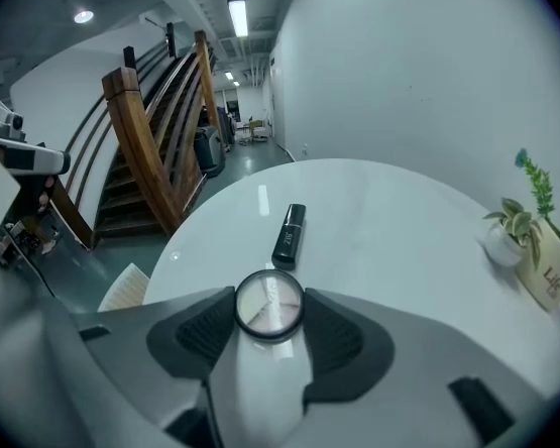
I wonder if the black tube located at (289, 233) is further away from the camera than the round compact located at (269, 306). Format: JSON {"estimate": true}
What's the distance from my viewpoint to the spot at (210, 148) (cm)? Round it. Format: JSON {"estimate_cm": 189}
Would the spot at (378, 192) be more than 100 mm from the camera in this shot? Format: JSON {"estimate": true}
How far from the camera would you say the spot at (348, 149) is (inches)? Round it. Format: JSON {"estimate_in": 31}
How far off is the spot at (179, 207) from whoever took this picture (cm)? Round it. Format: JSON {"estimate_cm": 105}
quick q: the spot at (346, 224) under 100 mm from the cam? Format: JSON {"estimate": false}
